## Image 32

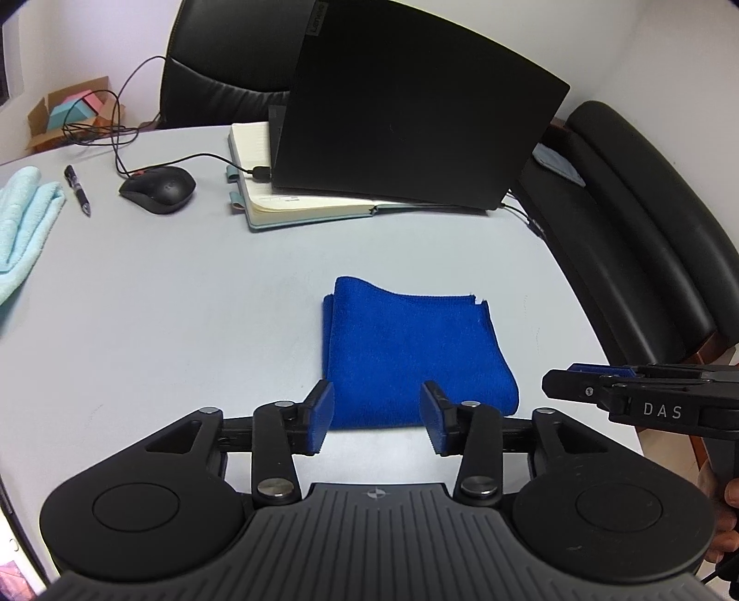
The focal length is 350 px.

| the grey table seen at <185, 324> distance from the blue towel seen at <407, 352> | 19.6 centimeters |
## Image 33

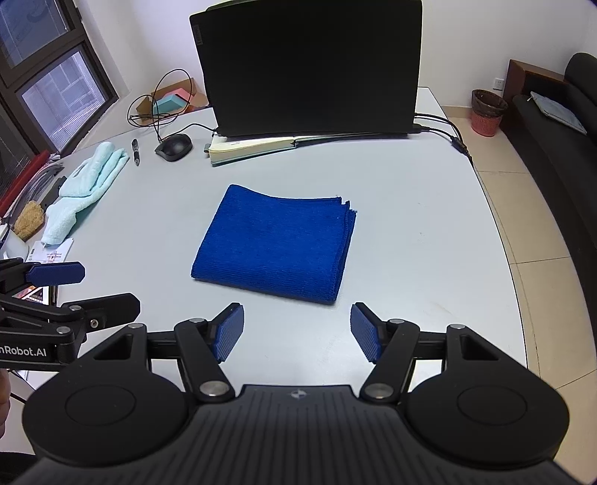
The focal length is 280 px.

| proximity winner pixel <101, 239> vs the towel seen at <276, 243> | the towel seen at <276, 243> |
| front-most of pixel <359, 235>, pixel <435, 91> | pixel <359, 235> |
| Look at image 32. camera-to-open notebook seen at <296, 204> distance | 34.7 centimeters |
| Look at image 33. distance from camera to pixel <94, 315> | 13.0 centimeters |
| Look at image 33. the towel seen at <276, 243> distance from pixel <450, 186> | 24.1 centimeters |
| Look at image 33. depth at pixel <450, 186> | 32.7 centimeters |
